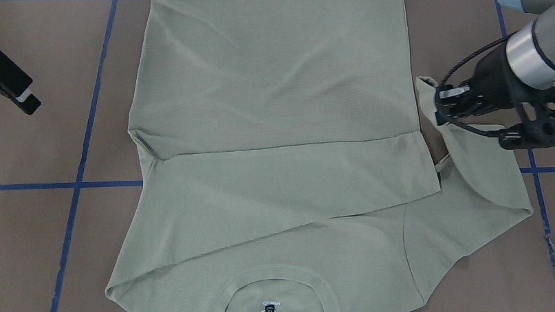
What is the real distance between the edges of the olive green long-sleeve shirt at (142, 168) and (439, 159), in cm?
51.4
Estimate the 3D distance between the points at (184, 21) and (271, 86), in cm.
23.6
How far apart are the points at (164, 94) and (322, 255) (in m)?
0.419
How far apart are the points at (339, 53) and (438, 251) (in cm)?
41.3
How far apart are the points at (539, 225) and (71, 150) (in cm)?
82.7
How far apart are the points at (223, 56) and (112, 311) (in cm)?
47.5
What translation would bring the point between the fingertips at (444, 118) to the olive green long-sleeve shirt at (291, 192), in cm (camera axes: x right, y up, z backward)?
-24.1, -12.8, -9.9
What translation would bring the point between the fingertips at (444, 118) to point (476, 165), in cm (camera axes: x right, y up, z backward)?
8.4, -8.4, -12.8
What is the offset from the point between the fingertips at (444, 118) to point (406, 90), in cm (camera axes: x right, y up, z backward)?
-3.2, 5.2, -19.0
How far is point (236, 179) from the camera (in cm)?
81.7
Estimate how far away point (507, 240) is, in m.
0.807
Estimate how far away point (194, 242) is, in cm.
77.5
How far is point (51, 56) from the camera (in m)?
0.916
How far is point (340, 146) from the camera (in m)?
0.849
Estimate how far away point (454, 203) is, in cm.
82.2
